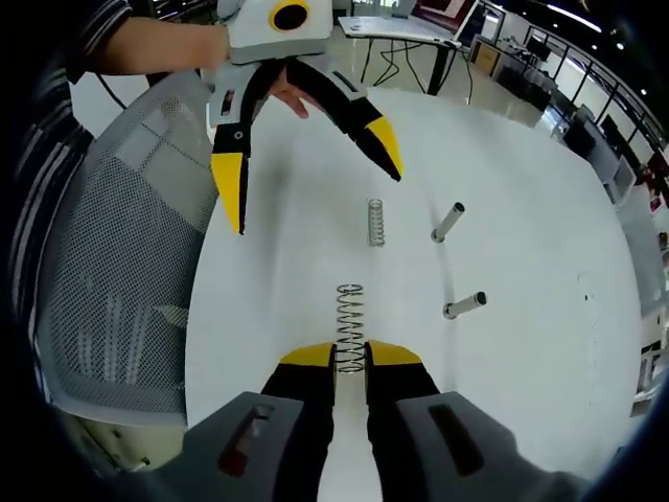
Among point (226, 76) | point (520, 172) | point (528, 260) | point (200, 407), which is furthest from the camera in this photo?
point (520, 172)

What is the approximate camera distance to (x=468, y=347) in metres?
0.180

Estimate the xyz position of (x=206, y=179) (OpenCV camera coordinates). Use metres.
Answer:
(-0.190, -0.094, 0.254)

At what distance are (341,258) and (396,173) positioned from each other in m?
0.103

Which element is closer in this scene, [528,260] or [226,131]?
[226,131]

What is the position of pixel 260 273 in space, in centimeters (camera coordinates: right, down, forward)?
(-8.3, 2.7, 21.1)

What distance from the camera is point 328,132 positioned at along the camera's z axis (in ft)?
1.024

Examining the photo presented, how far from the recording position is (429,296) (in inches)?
8.04

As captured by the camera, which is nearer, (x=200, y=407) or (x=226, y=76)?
(x=226, y=76)

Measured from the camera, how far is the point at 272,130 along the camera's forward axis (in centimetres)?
31.7

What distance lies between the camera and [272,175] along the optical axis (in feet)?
0.884

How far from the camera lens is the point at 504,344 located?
0.178 meters

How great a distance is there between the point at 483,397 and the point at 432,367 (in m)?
0.078

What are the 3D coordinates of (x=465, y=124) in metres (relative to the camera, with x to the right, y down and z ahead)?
(0.252, -0.251, 0.355)

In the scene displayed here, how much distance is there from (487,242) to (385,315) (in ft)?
0.530

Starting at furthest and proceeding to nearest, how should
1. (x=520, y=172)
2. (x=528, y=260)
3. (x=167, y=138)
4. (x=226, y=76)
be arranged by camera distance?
1. (x=520, y=172)
2. (x=528, y=260)
3. (x=167, y=138)
4. (x=226, y=76)

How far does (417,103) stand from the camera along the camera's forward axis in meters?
0.377

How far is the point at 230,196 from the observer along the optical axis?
4.42 inches

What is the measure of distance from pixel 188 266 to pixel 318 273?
0.166 meters

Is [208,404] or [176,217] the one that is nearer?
[208,404]

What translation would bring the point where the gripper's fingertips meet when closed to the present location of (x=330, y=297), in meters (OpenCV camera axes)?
(-0.016, -0.015, 0.077)

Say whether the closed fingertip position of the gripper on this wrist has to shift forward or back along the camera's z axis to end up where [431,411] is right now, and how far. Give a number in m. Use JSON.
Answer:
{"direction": "back", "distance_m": 0.078}

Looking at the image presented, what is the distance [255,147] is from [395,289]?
0.923ft

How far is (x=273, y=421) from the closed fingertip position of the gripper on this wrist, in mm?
86

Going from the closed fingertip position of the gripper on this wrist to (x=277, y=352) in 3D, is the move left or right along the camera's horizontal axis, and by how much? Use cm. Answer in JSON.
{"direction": "left", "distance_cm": 6.4}

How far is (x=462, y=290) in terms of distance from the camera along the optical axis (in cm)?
20.7

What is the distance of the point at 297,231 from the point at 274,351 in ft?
0.410
